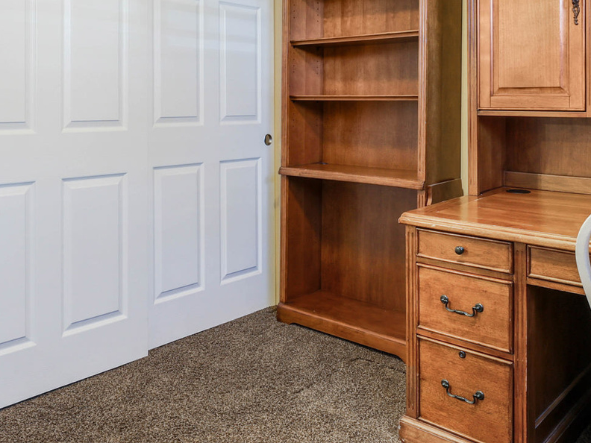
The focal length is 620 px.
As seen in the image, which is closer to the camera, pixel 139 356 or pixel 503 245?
pixel 503 245

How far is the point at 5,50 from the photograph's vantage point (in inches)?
88.8

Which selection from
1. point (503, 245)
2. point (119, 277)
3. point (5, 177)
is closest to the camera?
point (503, 245)

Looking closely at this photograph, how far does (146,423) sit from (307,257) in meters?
1.45

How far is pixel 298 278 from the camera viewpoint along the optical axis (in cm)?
354

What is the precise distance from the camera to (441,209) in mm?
2285

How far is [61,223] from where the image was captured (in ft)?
8.35

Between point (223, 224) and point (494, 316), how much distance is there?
1623 mm

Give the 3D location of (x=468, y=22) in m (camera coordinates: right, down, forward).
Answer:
(0.69, -0.80, 2.40)

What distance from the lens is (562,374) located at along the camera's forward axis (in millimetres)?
2313

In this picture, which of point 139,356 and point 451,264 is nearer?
point 451,264

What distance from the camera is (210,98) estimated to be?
3.11 m

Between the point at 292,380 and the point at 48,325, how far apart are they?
1.02 metres

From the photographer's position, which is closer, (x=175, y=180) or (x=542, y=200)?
(x=542, y=200)

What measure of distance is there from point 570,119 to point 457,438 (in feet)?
4.39

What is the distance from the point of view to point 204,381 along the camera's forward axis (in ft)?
8.95

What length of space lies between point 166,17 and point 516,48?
5.14 ft

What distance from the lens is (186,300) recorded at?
3156 mm

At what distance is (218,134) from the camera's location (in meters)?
3.17

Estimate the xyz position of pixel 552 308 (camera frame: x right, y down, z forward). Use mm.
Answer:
(854, 268, 2164)

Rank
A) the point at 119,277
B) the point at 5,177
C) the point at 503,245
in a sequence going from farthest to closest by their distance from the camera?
the point at 119,277 → the point at 5,177 → the point at 503,245

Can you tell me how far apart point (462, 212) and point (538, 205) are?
0.34 metres

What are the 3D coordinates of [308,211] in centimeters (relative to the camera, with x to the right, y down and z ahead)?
(7, -8, 355)
